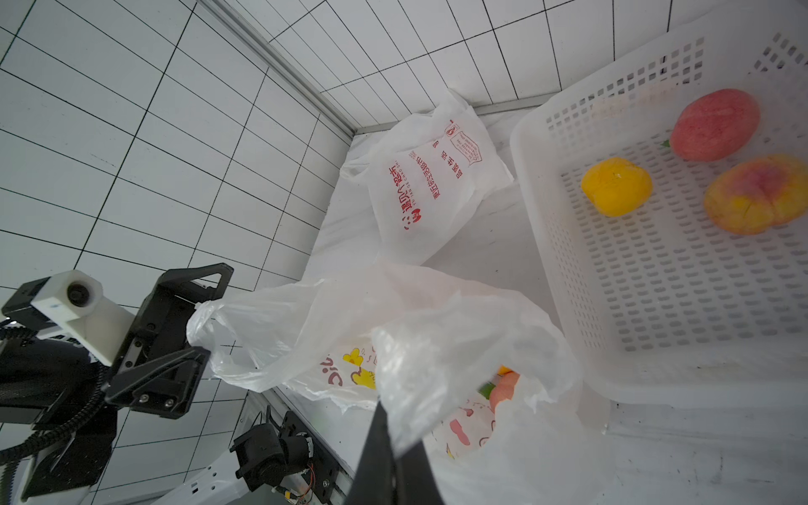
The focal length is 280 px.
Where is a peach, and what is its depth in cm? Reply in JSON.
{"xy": [716, 123], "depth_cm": 30.2}
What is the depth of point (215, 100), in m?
0.638
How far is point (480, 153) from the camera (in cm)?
50.4
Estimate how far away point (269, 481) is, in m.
0.517
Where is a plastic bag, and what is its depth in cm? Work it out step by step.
Pixel: (436, 167)
Opposite edges: (378, 223), (483, 126)
Span in the image = √((483 - 378)² + (223 - 126)²) = 143 px
True span ≈ 28.8 cm
Depth = focal length × true span / span in the image = 280 × 28.8 / 143 = 56.4 cm
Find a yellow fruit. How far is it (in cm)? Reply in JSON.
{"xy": [615, 184], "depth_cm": 34.7}
